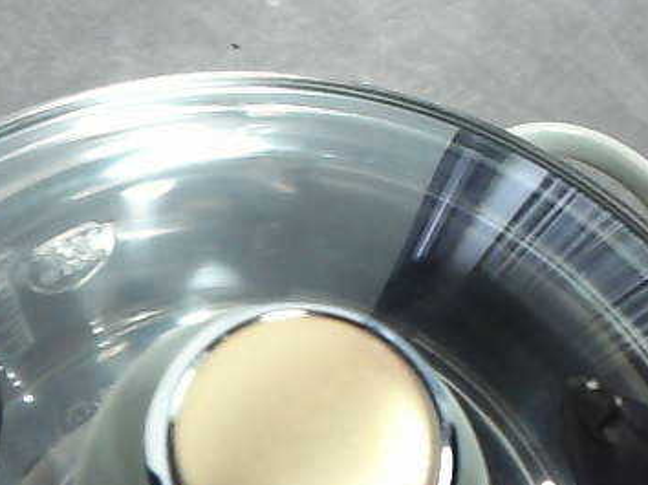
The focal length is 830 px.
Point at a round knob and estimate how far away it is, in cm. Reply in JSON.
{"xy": [304, 440], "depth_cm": 12.7}
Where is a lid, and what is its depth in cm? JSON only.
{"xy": [121, 215], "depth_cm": 22.3}
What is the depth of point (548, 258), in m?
0.23
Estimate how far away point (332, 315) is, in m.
0.14
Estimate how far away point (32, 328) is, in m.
0.22
